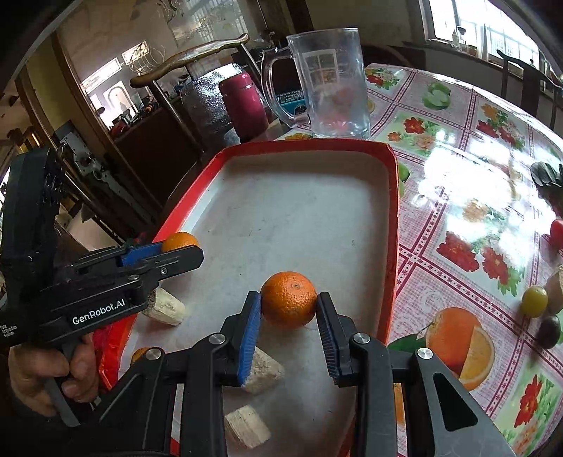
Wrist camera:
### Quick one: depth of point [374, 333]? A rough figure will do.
approx. 5 in

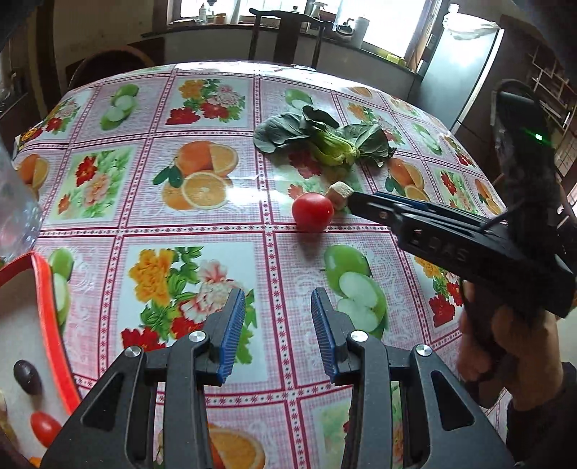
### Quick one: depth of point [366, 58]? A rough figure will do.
approx. 40 in

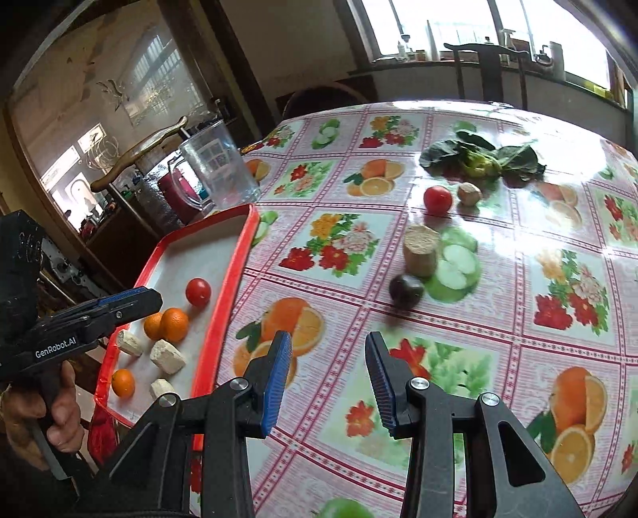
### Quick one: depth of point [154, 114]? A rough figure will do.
approx. 39 in

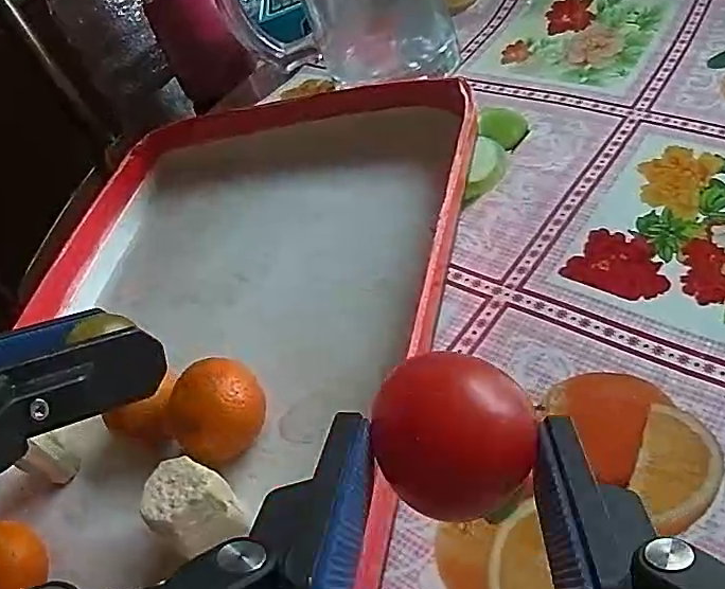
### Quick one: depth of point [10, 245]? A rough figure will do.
approx. 45 in

